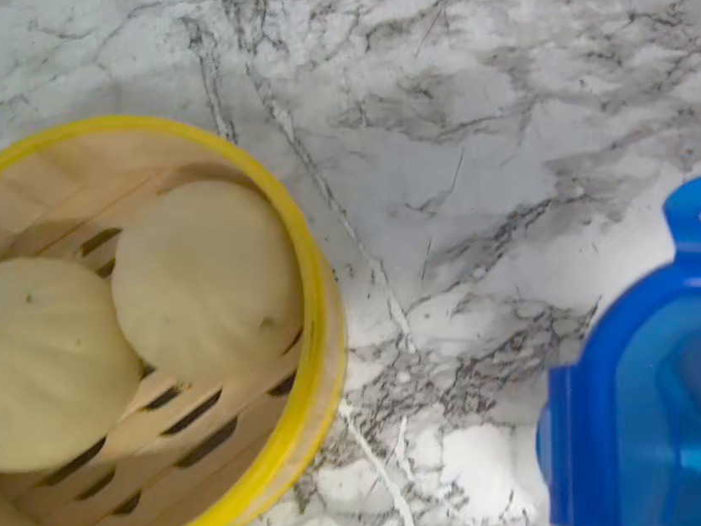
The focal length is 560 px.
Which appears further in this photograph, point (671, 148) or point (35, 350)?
point (671, 148)

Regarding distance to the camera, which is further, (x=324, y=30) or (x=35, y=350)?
(x=324, y=30)

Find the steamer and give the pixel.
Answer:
[234, 455]

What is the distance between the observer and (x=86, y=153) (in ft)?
0.810

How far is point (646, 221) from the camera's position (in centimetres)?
25.8

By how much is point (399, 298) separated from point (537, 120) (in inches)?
4.36

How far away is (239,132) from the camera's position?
294 mm

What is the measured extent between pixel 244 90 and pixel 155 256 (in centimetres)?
12.0

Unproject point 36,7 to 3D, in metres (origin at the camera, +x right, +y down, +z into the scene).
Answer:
(-0.160, -0.125, 0.326)

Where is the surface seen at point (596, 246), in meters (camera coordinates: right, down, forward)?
(0.120, -0.007, 0.258)

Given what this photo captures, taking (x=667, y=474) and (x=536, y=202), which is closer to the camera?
(x=667, y=474)

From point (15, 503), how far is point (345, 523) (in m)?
0.129

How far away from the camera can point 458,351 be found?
0.835ft

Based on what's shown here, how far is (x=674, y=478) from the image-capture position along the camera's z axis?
10.8cm

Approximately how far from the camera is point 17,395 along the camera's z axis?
209mm

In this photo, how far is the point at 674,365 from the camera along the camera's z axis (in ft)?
0.368

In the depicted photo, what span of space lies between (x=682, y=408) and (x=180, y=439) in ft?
0.623

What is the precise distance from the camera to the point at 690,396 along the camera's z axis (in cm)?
11.1
